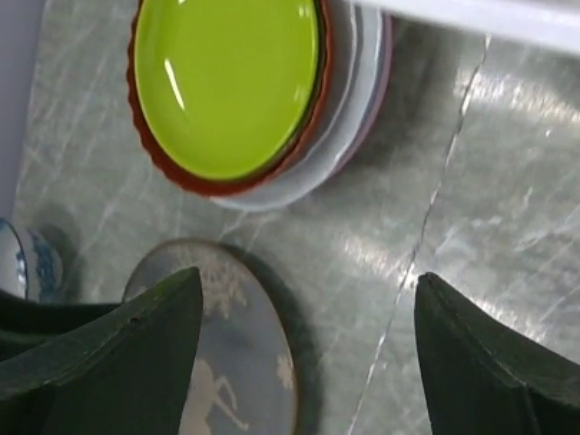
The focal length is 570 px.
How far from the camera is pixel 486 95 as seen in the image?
32.1cm

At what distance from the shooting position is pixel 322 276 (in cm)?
40.2

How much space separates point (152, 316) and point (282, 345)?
0.300 meters

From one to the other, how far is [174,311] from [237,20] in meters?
0.258

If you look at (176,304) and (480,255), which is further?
(480,255)

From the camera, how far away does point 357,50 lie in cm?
31.1

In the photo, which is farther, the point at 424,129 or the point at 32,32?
the point at 32,32

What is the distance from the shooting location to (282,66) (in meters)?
0.318

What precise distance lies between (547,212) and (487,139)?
0.054 meters

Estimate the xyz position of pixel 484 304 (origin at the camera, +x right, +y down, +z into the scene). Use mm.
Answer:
(116, 51, 327)

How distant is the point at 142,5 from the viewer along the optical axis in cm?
37.9

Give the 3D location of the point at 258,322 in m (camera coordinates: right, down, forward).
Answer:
(-0.023, 0.079, 0.424)

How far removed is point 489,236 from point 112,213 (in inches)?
14.86

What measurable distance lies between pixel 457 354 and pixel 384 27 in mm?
253

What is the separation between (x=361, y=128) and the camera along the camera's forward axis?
0.328 m

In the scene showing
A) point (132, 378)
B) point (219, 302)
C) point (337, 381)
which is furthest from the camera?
point (219, 302)

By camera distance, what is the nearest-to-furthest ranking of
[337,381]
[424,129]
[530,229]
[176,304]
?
[176,304] → [530,229] → [424,129] → [337,381]

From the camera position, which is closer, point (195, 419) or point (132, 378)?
point (132, 378)

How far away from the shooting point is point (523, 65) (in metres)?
0.307

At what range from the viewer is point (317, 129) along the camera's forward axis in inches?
12.78

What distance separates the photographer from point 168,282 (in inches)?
5.28

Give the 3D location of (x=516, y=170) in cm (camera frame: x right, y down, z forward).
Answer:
(12.9, -2.6, 31.2)
